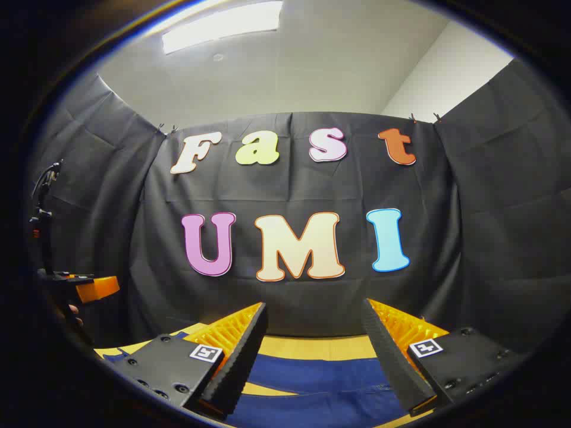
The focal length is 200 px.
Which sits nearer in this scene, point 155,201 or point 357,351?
point 357,351

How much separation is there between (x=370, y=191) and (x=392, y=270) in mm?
429

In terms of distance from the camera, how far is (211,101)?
7.123ft

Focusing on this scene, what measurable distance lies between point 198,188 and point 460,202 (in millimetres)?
1448

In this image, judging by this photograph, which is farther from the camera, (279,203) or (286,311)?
(279,203)

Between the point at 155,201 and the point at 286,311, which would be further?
the point at 155,201

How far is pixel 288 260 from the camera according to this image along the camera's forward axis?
2.406 ft

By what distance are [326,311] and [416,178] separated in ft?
2.871

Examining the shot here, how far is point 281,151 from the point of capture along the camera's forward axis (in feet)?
3.106

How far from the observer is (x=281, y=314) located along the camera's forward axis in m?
0.682

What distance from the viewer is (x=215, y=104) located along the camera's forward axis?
2.232 metres

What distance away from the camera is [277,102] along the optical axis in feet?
7.676

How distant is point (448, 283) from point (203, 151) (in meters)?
1.611

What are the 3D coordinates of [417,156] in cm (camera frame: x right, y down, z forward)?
(75.3, -39.9, 86.6)

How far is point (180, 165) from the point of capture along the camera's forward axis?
1.004 meters

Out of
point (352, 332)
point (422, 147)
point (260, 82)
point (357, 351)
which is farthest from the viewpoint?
point (260, 82)

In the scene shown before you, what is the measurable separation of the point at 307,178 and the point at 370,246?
1.493ft

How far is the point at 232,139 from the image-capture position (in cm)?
102.9

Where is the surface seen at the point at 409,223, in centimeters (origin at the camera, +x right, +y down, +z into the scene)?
(56.8, 4.9, 74.0)

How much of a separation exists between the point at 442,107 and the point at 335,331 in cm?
209.5

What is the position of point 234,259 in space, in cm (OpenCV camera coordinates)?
(-21.9, 21.4, 76.1)

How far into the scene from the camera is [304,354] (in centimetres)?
52.5

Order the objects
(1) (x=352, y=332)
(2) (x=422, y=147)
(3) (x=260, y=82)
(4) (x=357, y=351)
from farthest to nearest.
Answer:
(3) (x=260, y=82) > (2) (x=422, y=147) > (1) (x=352, y=332) > (4) (x=357, y=351)
